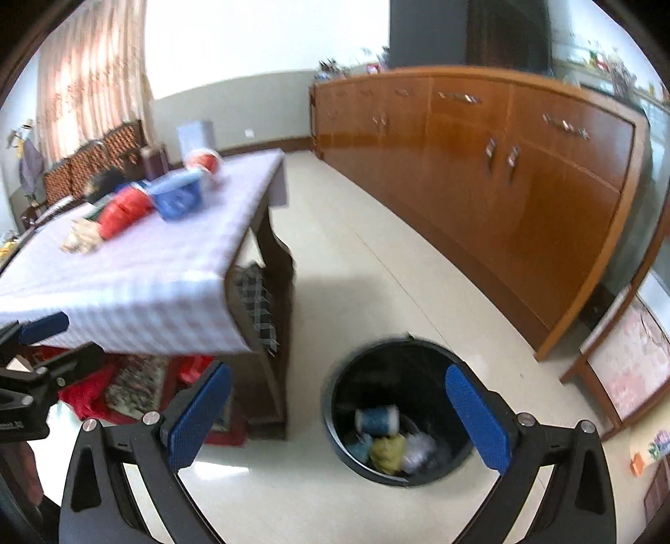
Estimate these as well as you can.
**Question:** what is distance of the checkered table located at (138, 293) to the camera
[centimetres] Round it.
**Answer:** Close to 19 cm.

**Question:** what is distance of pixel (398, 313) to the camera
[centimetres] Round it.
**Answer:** About 77 cm.

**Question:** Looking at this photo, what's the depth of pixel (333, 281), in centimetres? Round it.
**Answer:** The depth is 88 cm.

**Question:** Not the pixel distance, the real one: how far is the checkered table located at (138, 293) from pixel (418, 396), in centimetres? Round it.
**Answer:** 49 cm or so.

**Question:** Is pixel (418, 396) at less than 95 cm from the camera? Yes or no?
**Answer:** yes

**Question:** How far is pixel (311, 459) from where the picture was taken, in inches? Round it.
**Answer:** Pixel (311, 459) sits about 18 in away.

